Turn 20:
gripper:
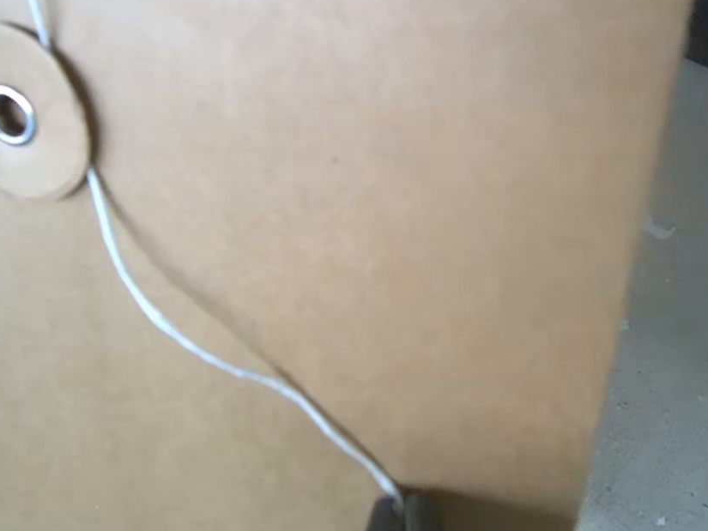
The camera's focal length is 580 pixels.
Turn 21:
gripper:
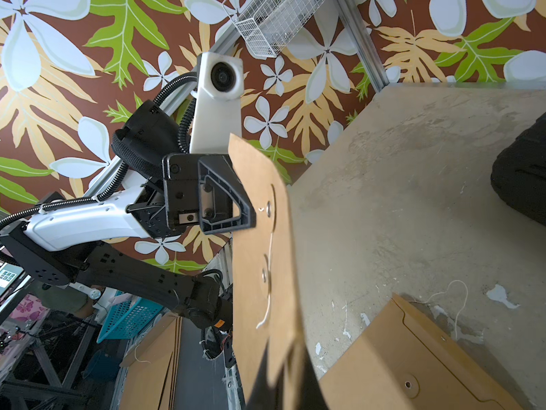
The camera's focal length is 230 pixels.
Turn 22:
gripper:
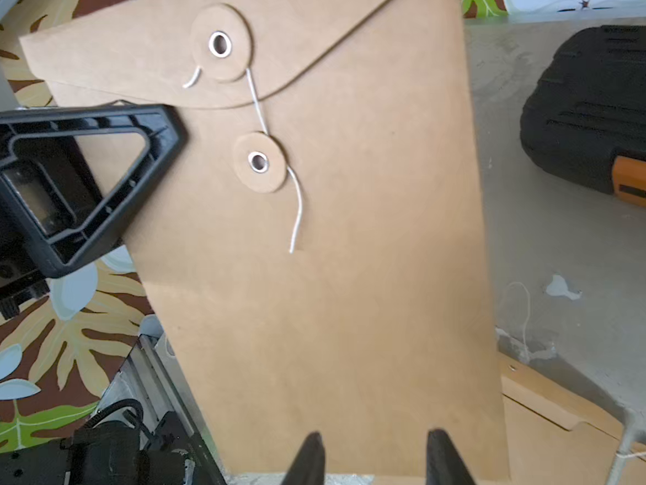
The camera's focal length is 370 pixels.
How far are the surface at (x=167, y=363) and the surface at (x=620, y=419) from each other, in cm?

65.2 centimetres

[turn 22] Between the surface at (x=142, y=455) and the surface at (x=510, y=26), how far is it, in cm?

73.5 centimetres

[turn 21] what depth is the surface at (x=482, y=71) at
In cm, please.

49.0 centimetres

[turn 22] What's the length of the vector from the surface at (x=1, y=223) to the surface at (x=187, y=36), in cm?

10.5 centimetres

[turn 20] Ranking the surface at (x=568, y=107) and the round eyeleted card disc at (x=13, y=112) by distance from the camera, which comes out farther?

The round eyeleted card disc at (x=13, y=112)

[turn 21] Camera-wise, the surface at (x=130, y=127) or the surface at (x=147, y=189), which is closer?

The surface at (x=130, y=127)

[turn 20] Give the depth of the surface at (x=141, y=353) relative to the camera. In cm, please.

10.2 centimetres

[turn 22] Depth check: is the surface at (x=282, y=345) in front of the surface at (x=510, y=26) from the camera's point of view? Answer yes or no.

Yes

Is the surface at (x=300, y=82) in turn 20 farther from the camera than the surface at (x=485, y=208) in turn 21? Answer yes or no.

No

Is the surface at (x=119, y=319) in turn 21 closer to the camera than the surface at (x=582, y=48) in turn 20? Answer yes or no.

No

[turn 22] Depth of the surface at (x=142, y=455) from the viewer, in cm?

48.6 centimetres

